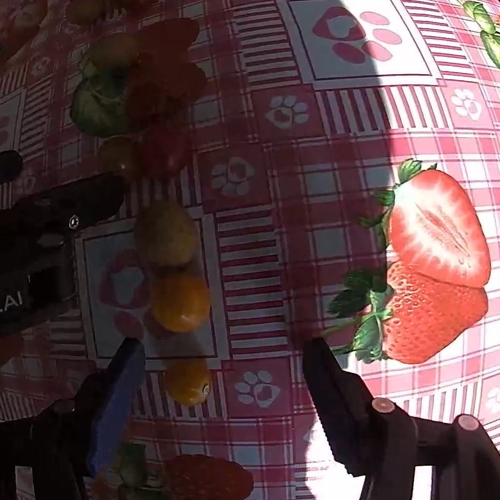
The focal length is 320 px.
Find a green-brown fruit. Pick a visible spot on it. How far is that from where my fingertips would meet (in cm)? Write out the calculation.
Where the fingertips would meet: at (225, 351), depth: about 12.9 cm
Green-brown fruit: at (166, 233), depth: about 11.9 cm
Forward = object depth - fingertip depth = 11.9 - 12.9 = -1.0 cm
Right of the fingertips: about -2.3 cm
Down from the fingertips: about -4.8 cm
Total distance = sqrt(forward^2 + right^2 + down^2) = sqrt((-1.0)^2 + (-2.3)^2 + (-4.8)^2) = 5.4 cm
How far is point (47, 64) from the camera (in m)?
0.164
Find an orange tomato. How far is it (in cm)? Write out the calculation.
Location: (180, 301)
Edge pixels: (150, 299), (210, 299)
Span in the image = 210 - 150 = 60 px
Actual span: about 2.4 cm
Distance = focal length * actual span / span in the image = 320 * 2.4 / 60 = 12.8 cm
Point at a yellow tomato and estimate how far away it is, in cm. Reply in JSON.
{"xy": [187, 381], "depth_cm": 12.2}
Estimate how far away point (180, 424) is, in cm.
13.8
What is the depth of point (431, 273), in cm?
11.4
